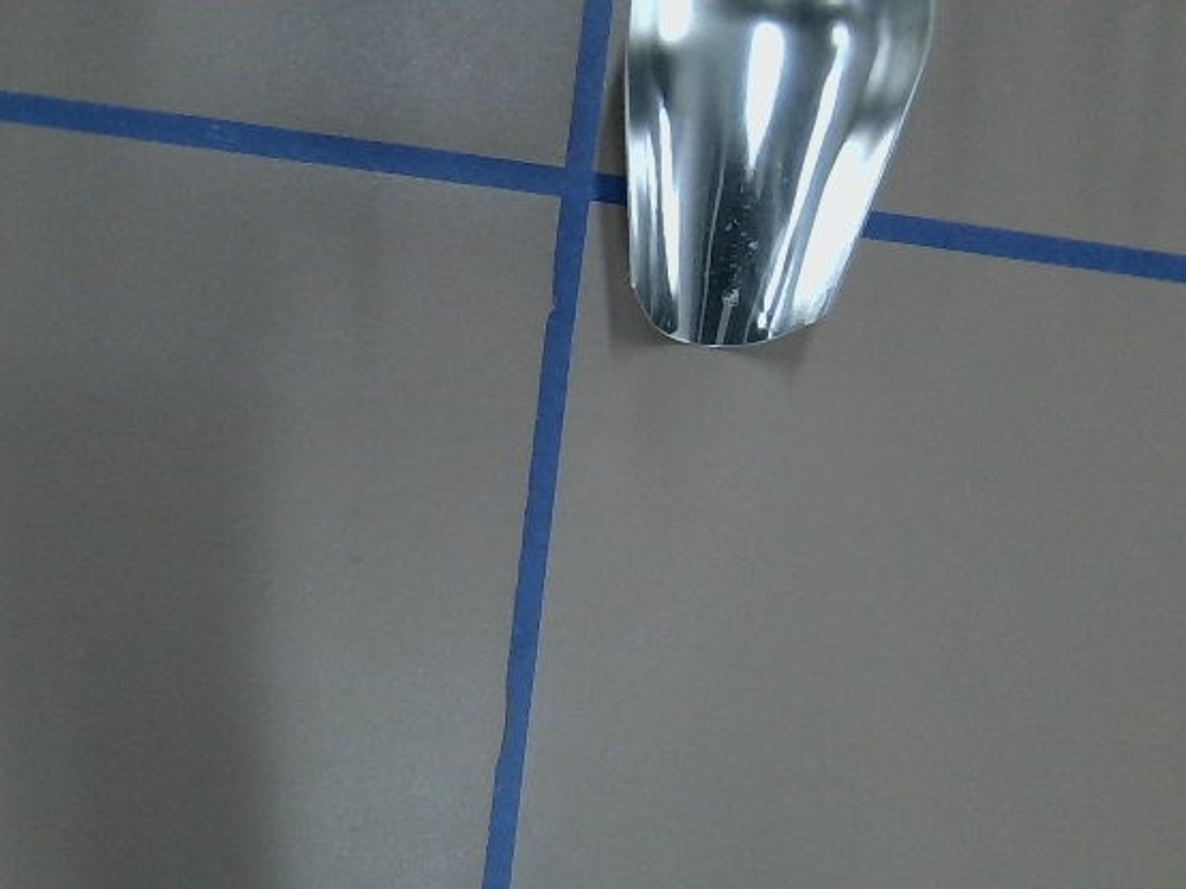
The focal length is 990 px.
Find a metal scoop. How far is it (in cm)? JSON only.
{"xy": [765, 106], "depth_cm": 31.4}
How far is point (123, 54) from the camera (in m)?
0.325
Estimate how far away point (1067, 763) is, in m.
0.377
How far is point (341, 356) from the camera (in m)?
0.339
